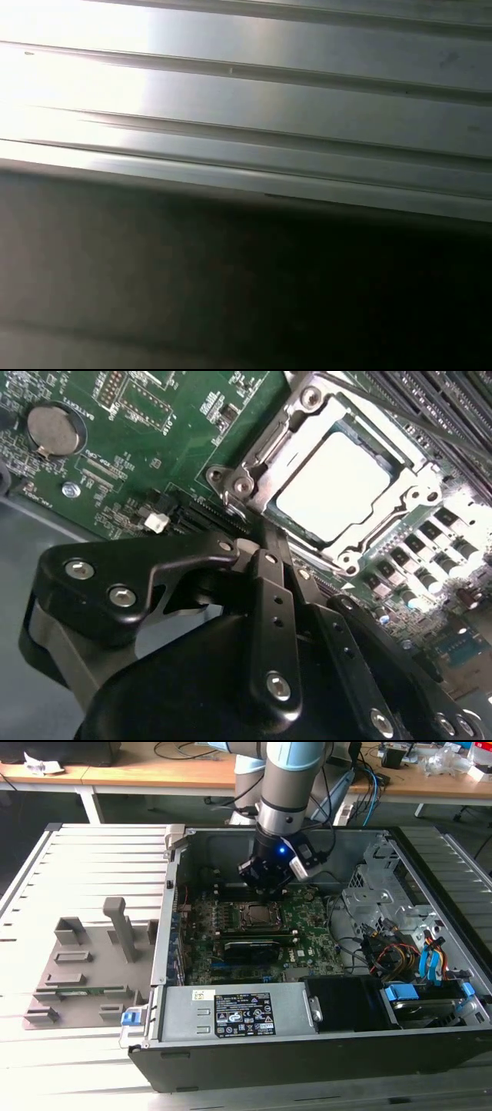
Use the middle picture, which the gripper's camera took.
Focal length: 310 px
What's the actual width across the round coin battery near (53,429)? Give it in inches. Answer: 0.9 in
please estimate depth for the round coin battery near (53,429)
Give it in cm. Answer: 12.6 cm
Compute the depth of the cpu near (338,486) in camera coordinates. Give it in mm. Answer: 143 mm
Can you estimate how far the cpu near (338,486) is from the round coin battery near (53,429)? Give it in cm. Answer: 12.7 cm
